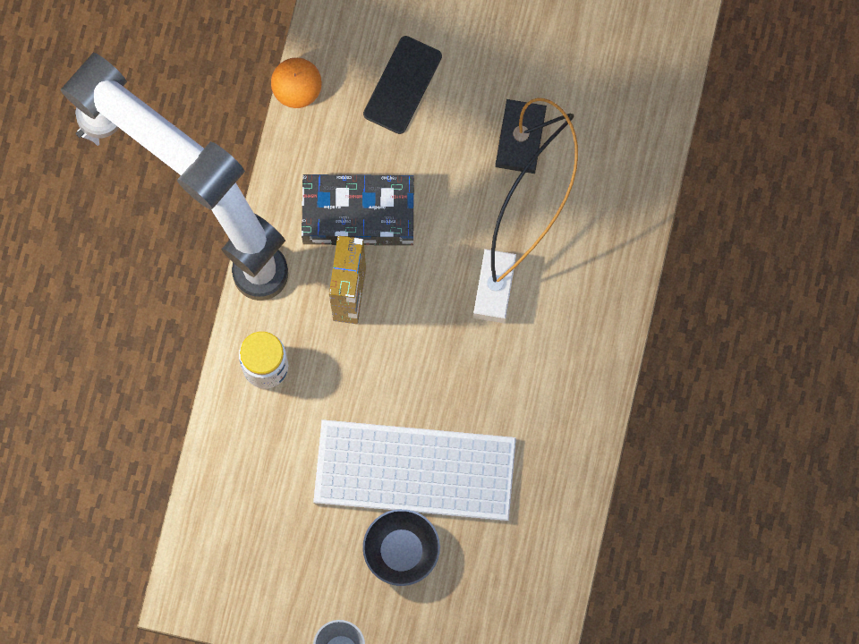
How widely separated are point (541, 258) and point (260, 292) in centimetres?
44.3

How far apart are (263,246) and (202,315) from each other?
109.7 centimetres

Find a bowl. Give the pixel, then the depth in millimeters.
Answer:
(401, 547), 4435 millimeters

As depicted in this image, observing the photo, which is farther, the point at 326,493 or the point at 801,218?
the point at 801,218

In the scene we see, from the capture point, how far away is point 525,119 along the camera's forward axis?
455.7cm

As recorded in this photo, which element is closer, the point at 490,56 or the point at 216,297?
the point at 490,56

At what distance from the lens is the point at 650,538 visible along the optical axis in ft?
17.39

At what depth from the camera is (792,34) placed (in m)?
5.51

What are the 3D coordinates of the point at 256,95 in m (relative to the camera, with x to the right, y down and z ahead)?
(-0.328, -0.430, 5.481)

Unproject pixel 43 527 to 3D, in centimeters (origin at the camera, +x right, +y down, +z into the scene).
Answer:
(-70.8, 37.7, 530.6)

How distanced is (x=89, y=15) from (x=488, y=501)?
156.2 centimetres

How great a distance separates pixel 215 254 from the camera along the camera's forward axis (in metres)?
5.42

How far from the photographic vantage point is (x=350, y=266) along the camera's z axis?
4.34m

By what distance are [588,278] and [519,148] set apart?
23.1 cm

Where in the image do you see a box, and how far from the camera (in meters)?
(358,208), 4.495 meters

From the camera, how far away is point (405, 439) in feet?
14.62

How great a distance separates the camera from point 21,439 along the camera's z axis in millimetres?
5341

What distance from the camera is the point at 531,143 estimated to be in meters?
4.55
